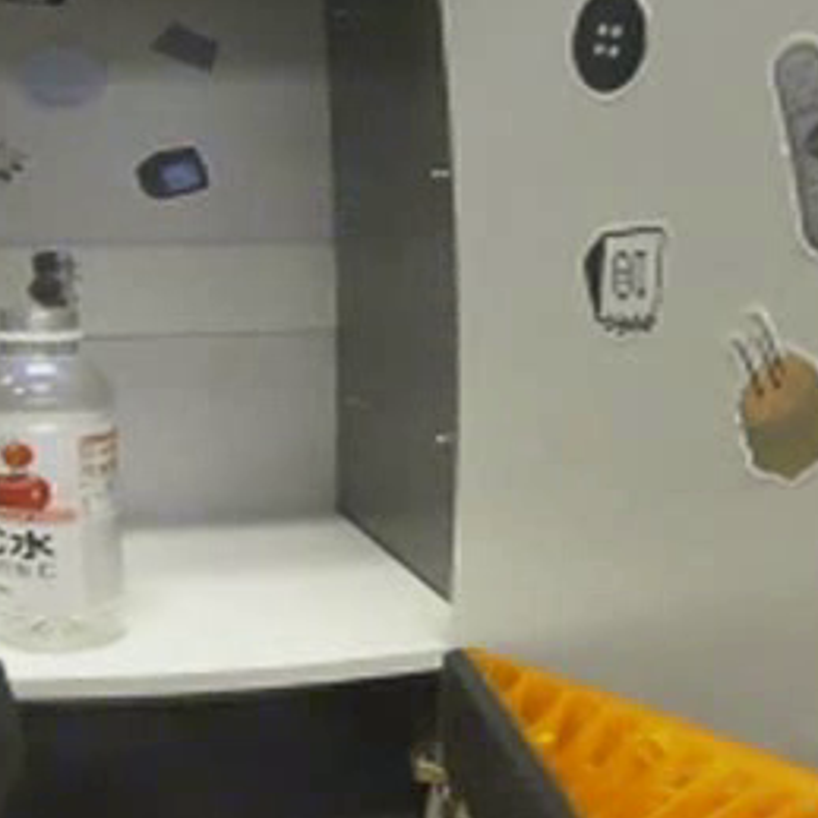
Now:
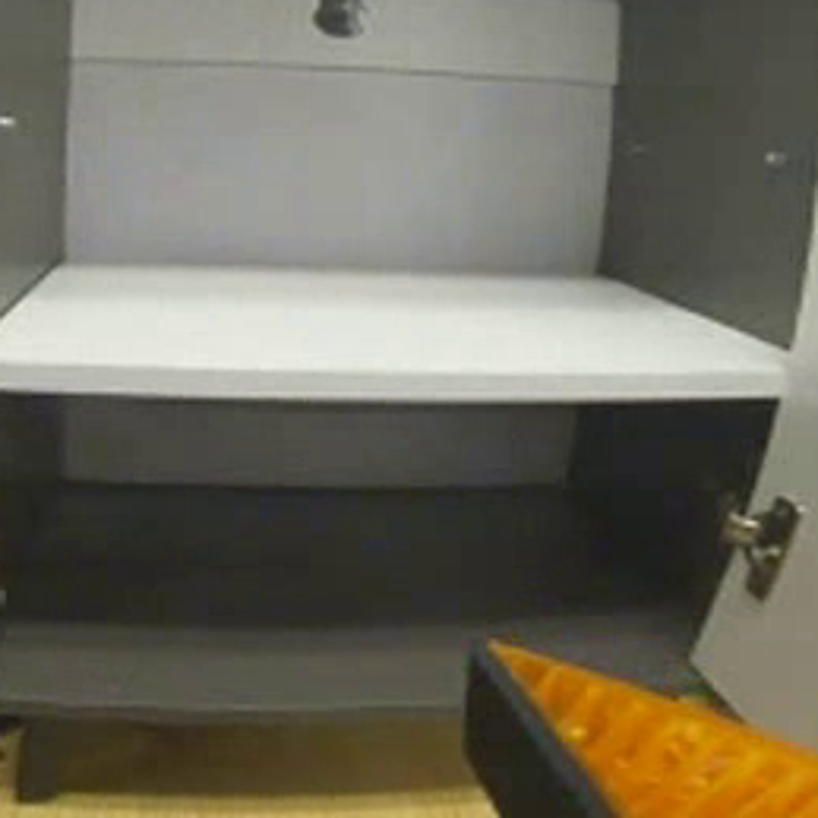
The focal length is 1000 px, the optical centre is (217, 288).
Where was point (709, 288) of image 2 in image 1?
[412, 540]
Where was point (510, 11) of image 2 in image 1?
[224, 265]
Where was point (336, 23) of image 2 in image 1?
[51, 293]
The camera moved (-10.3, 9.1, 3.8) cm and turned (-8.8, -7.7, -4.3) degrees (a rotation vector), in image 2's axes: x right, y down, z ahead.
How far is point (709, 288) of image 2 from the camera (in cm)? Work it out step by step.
Same point in image 1: (412, 540)
Lens distortion: too large to triangulate
Estimated depth ≈ 51.4 cm
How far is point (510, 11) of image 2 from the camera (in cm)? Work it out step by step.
Same point in image 1: (224, 265)
Lens distortion: too large to triangulate
Estimated depth ≈ 67.8 cm
